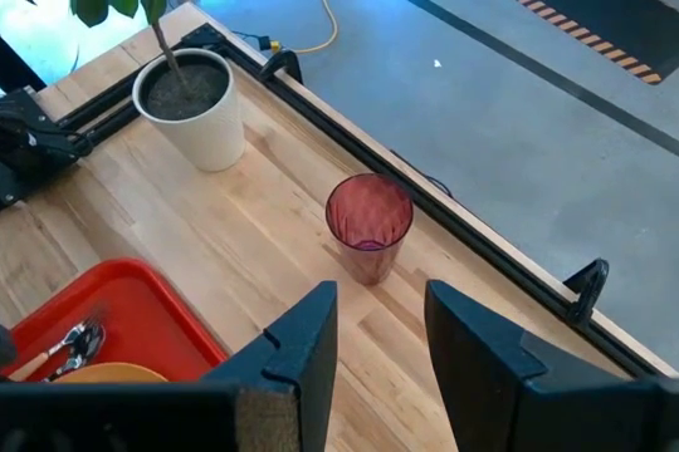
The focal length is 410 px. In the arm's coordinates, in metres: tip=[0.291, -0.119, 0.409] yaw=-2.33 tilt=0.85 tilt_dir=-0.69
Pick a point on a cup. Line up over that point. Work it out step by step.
Cup: at (369, 206)
Going straight down, the gripper lands at: (383, 408)
Gap right in the image ≈ -0.008 m
Gap up in the image ≈ 0.192 m
Image right, in the arm's axes = (cos(yaw), sin(yaw)) = (cos(-2.33), sin(-2.33)) = (-0.688, -0.725)
Image up, in the arm's axes = (-sin(yaw), cos(yaw)) = (0.725, -0.688)
Move = gap right × image right + gap up × image up = -0.008 × (-0.688, -0.725) + 0.192 × (0.725, -0.688) = (0.145, -0.126) m
Target = tip + move = (0.291, -0.119) + (0.145, -0.126) = (0.436, -0.245) m
Distance to move = √(0.145² + (-0.126)²) = 0.192 m
Lined up before the move (within 0.02 m)? 0.192 ≥ 0.02, so no
